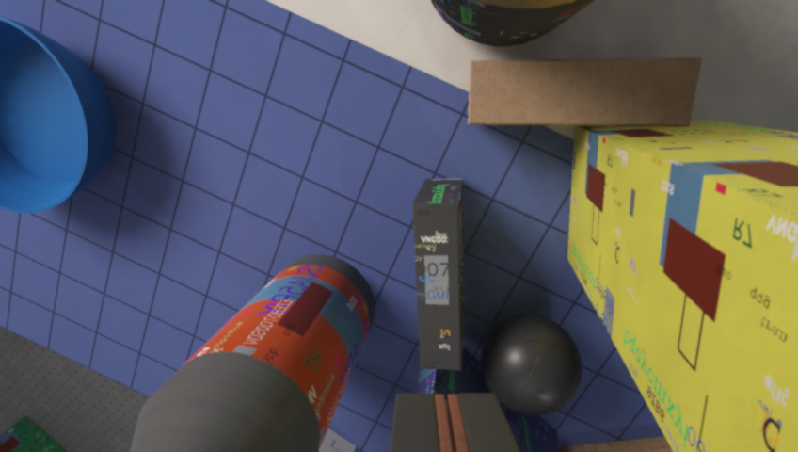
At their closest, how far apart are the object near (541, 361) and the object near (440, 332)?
0.011 metres.
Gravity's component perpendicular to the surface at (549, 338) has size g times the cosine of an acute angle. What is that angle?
65 degrees.
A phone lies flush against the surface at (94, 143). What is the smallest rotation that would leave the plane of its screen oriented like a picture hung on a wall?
12 degrees.
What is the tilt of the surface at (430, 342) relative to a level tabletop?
0 degrees.
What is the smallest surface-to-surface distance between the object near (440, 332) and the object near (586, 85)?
0.029 metres.
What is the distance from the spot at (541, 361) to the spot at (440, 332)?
0.048 metres.
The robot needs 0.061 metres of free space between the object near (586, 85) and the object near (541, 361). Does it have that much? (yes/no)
Yes.
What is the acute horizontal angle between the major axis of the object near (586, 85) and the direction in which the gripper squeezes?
0 degrees.
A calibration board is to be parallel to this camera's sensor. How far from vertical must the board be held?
70 degrees.
